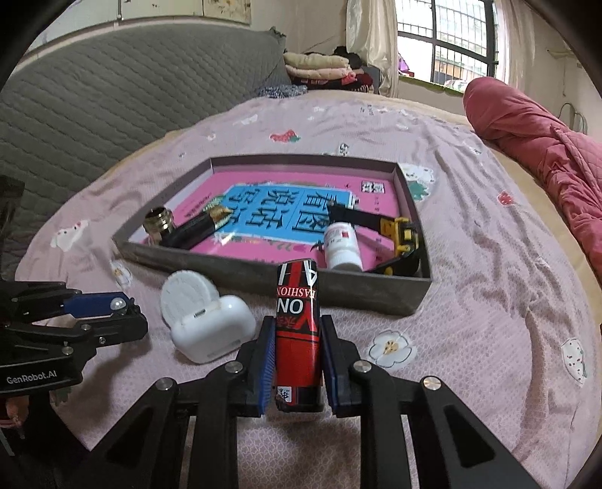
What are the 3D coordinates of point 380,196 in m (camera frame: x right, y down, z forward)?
(0.102, -0.082, 0.267)

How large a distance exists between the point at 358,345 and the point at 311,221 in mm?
137

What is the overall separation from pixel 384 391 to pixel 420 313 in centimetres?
10.9

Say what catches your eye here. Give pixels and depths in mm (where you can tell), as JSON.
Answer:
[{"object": "small white bottle", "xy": [341, 245], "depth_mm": 164}, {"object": "shallow grey box", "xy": [263, 272], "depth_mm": 156}, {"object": "white round lid", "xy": [186, 295], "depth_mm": 159}, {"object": "white earbud case", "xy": [212, 329], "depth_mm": 134}, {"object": "rolled red quilt", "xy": [545, 150]}, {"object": "grey padded headboard", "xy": [94, 105]}]

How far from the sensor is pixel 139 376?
0.126 meters

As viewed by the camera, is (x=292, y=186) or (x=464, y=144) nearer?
(x=292, y=186)

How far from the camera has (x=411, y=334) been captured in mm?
139

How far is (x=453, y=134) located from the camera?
0.533m

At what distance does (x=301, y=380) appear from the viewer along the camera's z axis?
9.6 cm

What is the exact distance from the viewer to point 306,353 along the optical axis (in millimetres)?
101

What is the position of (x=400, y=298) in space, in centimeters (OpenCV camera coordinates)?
(6.8, 2.4, 14.3)

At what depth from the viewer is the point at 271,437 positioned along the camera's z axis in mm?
106

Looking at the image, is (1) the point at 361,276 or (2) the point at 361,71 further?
(2) the point at 361,71

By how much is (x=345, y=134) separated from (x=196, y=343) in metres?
0.512

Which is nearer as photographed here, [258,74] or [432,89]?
[258,74]

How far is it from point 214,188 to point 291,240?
177 mm

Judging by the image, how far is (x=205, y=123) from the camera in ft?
2.107

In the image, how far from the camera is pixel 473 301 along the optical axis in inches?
6.40
